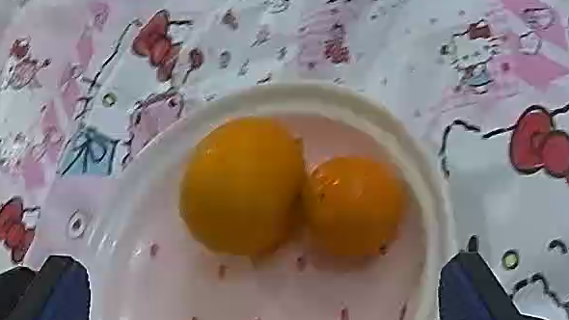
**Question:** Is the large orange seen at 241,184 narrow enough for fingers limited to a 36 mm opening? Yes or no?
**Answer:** no

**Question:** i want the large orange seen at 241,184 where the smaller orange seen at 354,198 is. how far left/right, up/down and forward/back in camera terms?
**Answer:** right: 47 mm, down: 4 mm, back: 14 mm

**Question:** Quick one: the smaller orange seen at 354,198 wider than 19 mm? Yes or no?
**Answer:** yes

